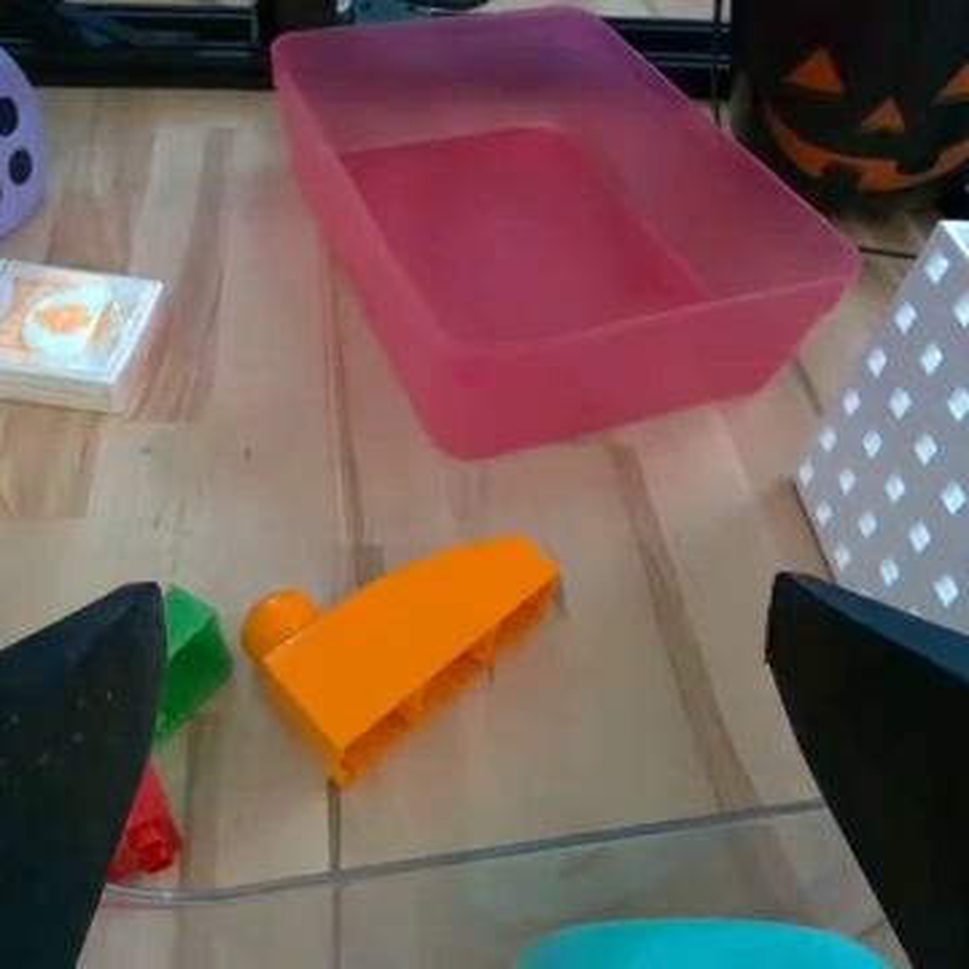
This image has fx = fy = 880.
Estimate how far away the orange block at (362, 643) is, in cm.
28.7
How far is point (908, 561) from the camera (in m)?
0.288
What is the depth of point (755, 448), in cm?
37.1
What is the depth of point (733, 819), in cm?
27.1
